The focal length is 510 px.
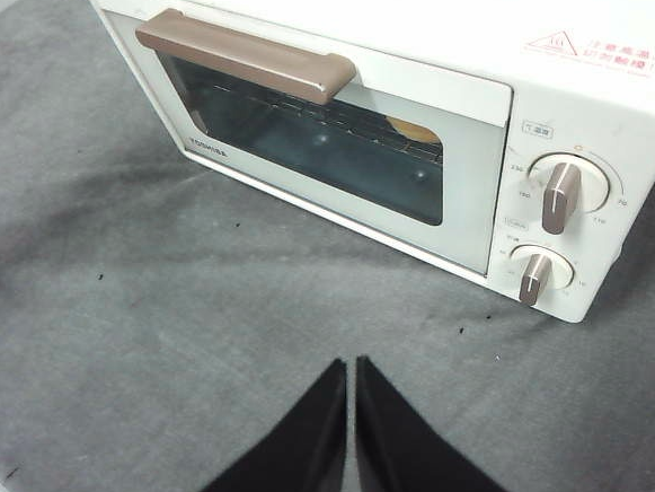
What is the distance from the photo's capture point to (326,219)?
1.414 feet

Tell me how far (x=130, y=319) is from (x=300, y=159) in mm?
194

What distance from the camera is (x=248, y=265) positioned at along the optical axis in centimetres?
44.0

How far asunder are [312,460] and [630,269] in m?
0.377

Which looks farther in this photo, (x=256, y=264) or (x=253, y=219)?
(x=253, y=219)

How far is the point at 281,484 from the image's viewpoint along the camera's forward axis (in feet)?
0.236

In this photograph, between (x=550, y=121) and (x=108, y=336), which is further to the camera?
(x=108, y=336)

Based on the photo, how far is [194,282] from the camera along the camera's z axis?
1.444ft

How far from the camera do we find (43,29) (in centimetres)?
73.7

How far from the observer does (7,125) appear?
0.618 m

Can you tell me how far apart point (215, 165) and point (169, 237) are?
0.079 meters

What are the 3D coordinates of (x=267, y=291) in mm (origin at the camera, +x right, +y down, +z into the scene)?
(-49, 38, 422)

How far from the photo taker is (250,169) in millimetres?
449

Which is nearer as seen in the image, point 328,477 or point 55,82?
point 328,477

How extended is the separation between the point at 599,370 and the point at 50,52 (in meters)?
0.744

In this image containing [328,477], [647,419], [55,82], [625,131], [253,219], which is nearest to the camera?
[328,477]

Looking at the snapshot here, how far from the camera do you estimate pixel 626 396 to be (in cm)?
32.6

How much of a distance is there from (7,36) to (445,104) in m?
0.752

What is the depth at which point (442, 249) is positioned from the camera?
0.360 metres

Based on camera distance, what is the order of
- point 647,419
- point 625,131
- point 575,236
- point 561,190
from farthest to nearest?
point 647,419
point 575,236
point 561,190
point 625,131

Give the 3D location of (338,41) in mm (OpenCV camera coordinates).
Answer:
(6, -103, 258)

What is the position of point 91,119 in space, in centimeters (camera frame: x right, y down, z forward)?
(-26.8, -14.5, 59.7)

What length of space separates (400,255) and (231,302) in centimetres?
14.5
